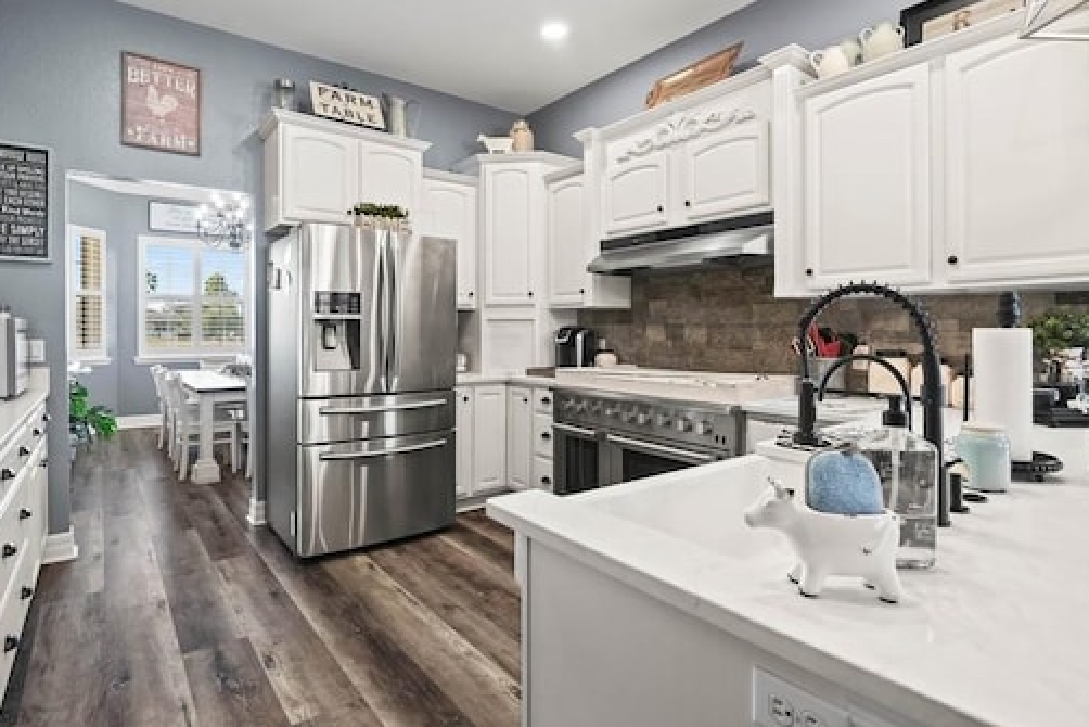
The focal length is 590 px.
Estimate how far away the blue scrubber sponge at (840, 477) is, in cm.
69.0
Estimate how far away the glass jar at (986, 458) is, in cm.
110.4
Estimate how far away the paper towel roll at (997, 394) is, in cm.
127.3
